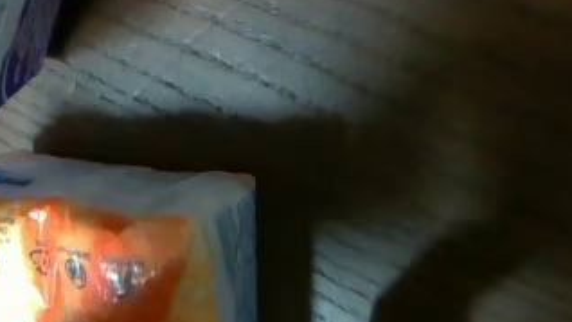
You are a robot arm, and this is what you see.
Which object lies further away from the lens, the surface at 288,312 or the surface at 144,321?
The surface at 288,312.

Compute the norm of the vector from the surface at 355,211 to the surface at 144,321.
37mm.

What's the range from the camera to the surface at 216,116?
96mm.

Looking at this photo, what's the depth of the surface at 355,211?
94mm.

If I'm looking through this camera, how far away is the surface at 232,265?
83mm.

